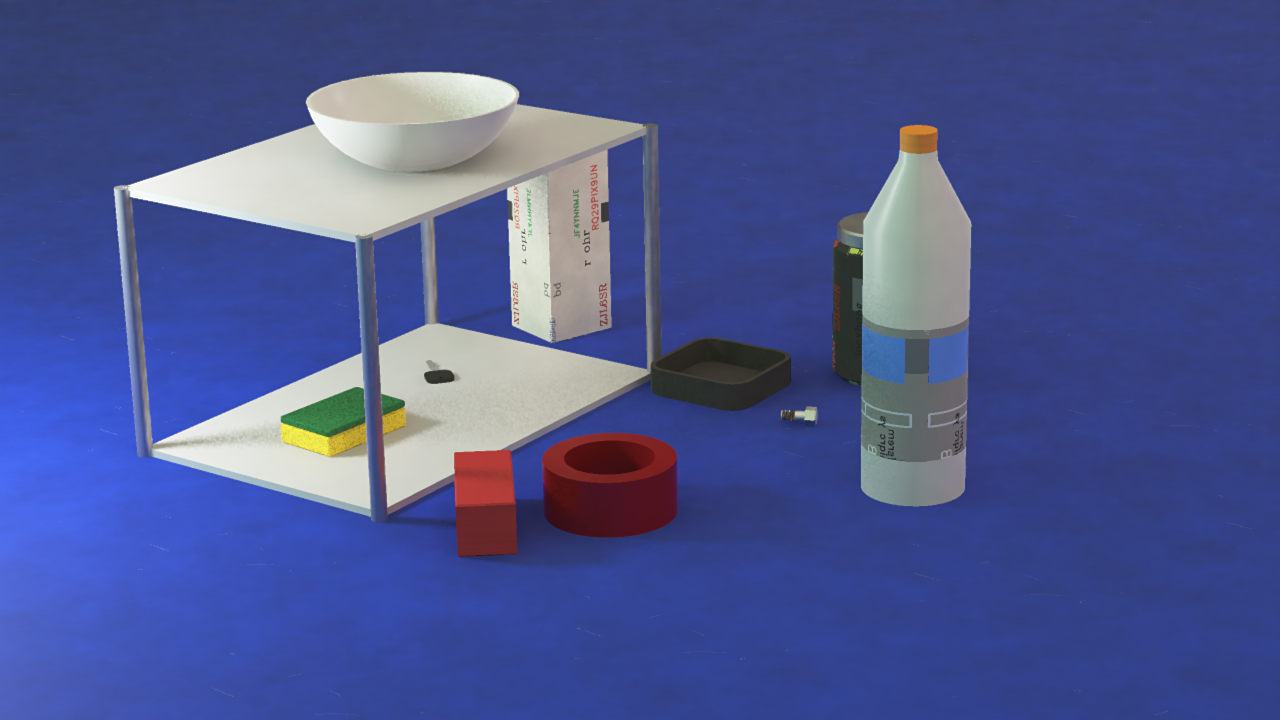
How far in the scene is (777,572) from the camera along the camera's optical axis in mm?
2119

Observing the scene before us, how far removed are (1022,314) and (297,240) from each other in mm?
818

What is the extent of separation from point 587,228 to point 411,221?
0.452 metres

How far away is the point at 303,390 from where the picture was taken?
8.232ft

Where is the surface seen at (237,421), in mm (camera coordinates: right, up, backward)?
(-364, -56, -2436)

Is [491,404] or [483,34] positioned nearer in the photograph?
[491,404]

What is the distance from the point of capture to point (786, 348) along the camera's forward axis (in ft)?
8.578

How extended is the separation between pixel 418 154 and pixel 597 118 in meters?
0.255

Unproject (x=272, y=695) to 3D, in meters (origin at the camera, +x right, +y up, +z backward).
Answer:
(-0.264, -0.241, -1.934)

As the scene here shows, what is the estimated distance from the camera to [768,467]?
232.6cm

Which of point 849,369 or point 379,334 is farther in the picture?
point 379,334

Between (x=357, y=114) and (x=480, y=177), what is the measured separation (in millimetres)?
165

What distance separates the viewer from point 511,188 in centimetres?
263.8

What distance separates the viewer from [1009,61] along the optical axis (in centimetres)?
371.0

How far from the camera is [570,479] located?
85.94 inches

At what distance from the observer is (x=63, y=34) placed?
397.9 centimetres

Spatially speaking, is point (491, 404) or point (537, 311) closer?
point (491, 404)
